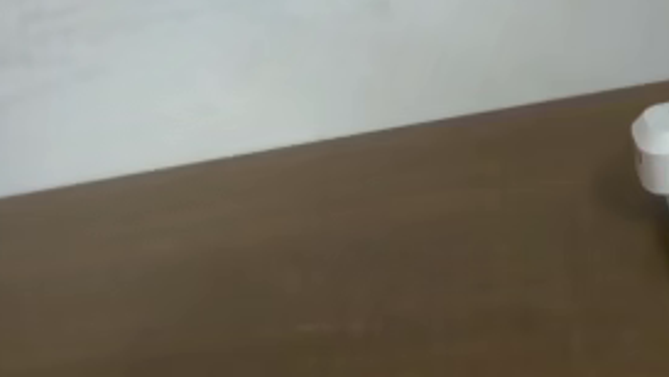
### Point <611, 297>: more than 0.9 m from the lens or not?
nope

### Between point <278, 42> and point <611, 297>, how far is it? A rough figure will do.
approximately 0.34 m

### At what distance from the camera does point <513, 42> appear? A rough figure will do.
approximately 0.59 m

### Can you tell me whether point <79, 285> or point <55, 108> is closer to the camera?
point <79, 285>

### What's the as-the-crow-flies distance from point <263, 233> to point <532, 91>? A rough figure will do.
approximately 0.23 m

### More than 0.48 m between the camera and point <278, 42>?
yep

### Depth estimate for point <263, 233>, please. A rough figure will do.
approximately 0.54 m

